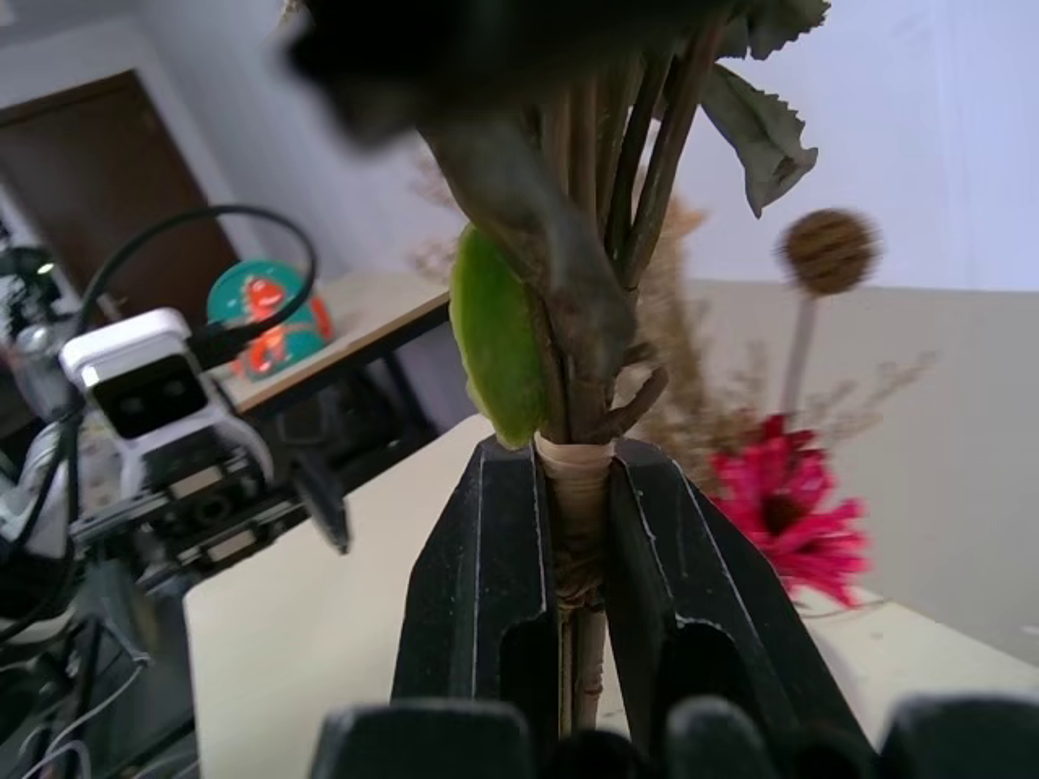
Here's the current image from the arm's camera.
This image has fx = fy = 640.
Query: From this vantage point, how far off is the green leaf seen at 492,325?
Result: roughly 7.4 centimetres
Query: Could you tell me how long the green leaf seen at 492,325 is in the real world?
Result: roughly 2.7 centimetres
